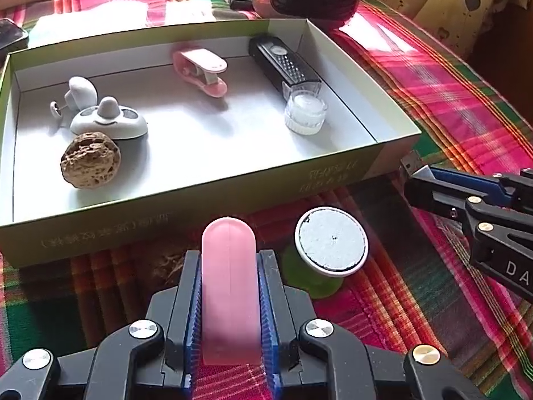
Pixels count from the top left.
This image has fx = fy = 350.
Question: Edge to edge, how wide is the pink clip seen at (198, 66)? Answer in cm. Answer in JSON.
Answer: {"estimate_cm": 2.6}

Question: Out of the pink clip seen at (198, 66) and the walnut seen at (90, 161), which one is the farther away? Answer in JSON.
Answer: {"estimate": "pink clip"}

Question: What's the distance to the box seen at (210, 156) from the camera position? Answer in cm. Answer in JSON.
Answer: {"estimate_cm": 20.7}

